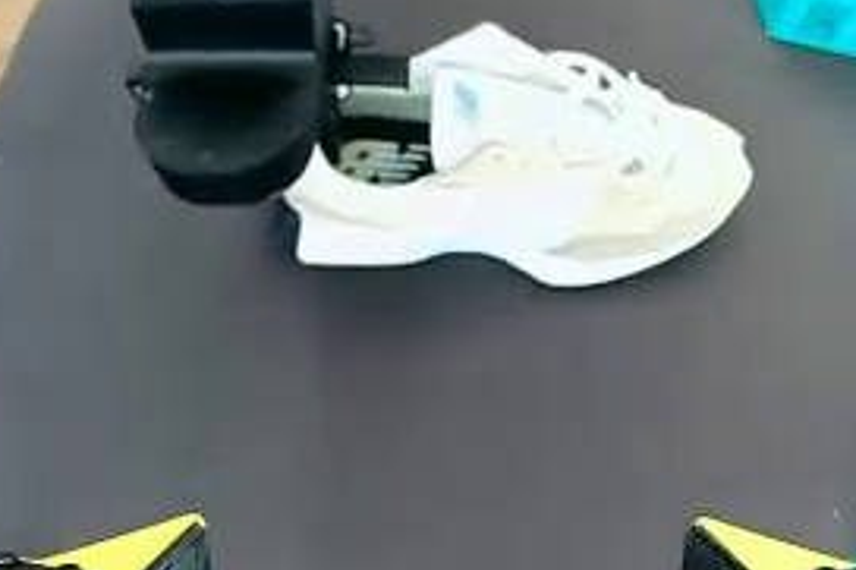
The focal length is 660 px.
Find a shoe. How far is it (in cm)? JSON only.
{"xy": [533, 162], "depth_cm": 33.1}
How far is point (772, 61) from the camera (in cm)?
47.5
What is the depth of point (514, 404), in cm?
37.5
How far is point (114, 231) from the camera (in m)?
0.40
